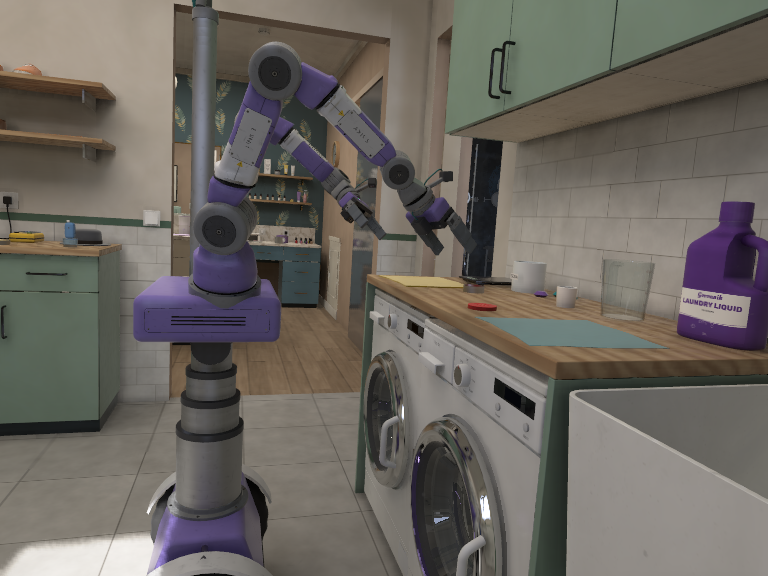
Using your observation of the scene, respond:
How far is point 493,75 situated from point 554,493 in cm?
130.1

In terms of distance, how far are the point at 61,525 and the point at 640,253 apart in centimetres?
207.8

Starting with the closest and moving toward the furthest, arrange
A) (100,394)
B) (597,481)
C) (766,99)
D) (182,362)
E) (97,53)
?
1. (597,481)
2. (766,99)
3. (100,394)
4. (97,53)
5. (182,362)

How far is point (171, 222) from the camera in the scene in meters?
2.955

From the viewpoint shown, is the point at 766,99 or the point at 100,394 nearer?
the point at 766,99

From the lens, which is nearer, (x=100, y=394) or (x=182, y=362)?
(x=100, y=394)

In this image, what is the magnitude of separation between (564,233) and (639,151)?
399mm

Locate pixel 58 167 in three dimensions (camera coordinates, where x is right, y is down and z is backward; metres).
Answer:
(-1.703, -0.631, -2.759)

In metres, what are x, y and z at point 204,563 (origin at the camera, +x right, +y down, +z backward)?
(-0.384, 0.589, -1.127)

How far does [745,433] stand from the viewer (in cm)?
92.4

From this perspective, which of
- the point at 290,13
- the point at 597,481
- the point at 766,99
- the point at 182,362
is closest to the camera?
the point at 597,481

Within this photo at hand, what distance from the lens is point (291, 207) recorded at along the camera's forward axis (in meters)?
6.843

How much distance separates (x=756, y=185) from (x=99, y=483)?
7.865ft

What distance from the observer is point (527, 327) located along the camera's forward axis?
1122 mm

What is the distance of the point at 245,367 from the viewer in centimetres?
383.4

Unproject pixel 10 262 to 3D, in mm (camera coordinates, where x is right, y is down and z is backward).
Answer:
(-1659, -113, -2341)

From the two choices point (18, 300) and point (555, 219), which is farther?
point (18, 300)

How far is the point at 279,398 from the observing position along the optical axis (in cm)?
322.5

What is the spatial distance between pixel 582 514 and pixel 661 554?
0.153 m

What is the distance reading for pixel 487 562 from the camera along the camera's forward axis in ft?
3.259

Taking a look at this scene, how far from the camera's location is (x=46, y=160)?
274.0cm

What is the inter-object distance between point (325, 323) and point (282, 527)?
379.1 cm

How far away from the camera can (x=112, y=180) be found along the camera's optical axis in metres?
2.834
